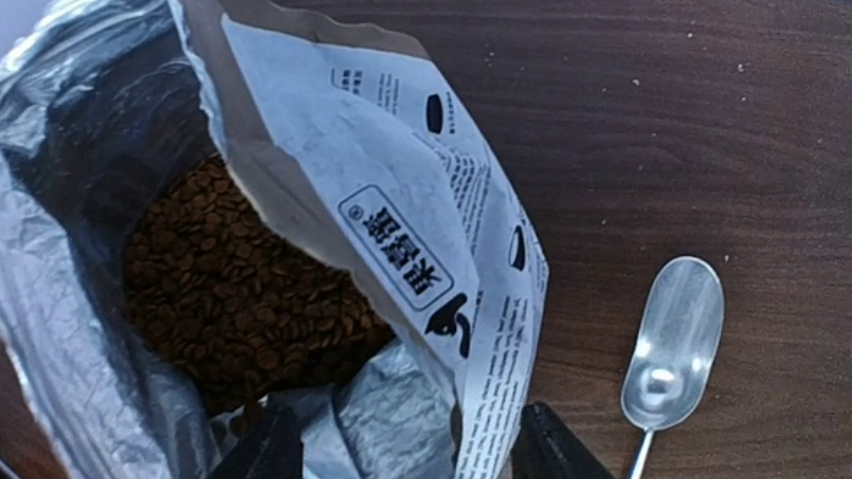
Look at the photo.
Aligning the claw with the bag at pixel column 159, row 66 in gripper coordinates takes 10 cm to the left and 5 cm up.
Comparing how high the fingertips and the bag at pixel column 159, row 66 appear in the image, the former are lower.
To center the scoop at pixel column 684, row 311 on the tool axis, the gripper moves 18 cm to the right and 10 cm down.
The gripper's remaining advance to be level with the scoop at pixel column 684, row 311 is 14 cm.
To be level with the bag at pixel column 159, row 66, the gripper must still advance 12 cm.
